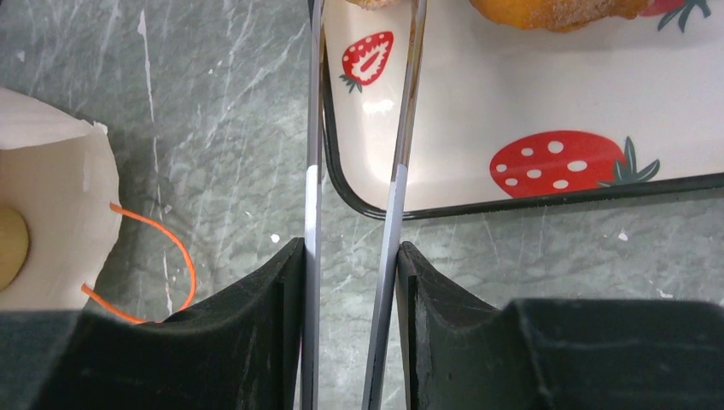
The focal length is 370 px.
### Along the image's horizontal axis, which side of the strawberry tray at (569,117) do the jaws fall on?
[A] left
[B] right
[A] left

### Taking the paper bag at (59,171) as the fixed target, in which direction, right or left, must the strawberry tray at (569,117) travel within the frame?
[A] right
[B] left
[B] left

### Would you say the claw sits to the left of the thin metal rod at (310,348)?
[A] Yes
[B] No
[B] No

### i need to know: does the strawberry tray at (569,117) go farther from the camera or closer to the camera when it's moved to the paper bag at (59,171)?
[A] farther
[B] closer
[A] farther

